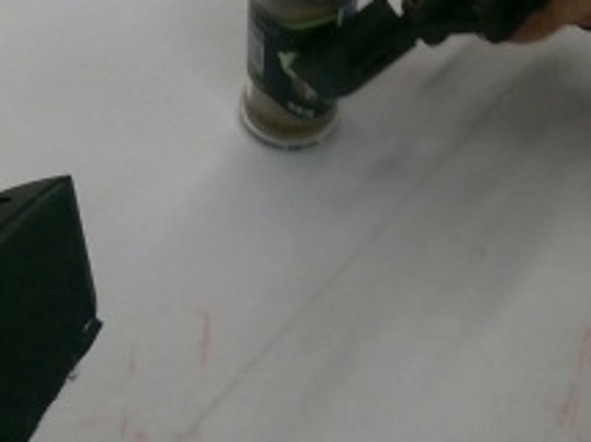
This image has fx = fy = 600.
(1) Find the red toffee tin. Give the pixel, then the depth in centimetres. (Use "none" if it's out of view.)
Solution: none
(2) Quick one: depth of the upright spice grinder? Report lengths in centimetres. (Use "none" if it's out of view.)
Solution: Roughly 20.5 centimeters.
